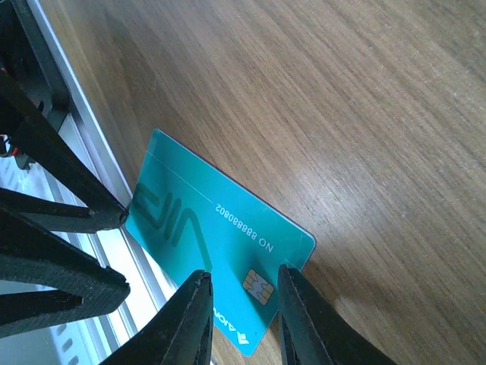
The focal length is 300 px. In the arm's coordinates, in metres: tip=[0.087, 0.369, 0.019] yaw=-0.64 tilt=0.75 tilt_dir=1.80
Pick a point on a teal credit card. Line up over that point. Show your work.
Teal credit card: pixel (193, 218)
Going straight down, the gripper lands at: (260, 278)
Error right in the image ≈ -0.032 m
Error up in the image ≈ 0.020 m
Image right, in the arm's axes = (cos(yaw), sin(yaw)) = (cos(-0.64), sin(-0.64)) = (0.802, -0.597)
Image up, in the arm's axes = (-sin(yaw), cos(yaw)) = (0.597, 0.802)
Move = error right × image right + error up × image up = -0.032 × (0.802, -0.597) + 0.020 × (0.597, 0.802) = (-0.014, 0.035) m
Target = tip + move = (0.087, 0.369) + (-0.014, 0.035) = (0.073, 0.404) m
Distance to move = √((-0.014)² + 0.035²) = 0.038 m
Lined up before moving (within 0.02 m)? 0.038 ≥ 0.02, so no
